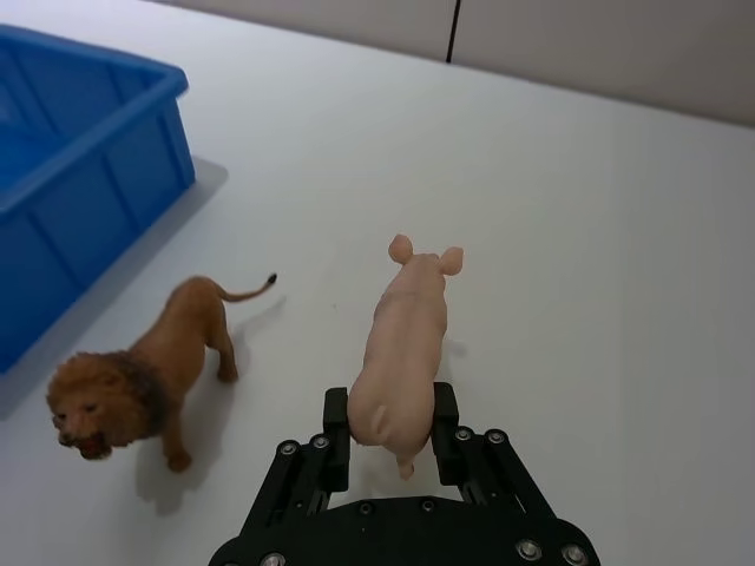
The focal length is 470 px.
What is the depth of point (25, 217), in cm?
19.8
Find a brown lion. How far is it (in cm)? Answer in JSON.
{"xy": [151, 369], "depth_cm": 16.0}
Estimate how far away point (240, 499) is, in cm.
18.7
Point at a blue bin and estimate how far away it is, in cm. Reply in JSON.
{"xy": [110, 132], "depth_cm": 22.7}
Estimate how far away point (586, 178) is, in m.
0.342
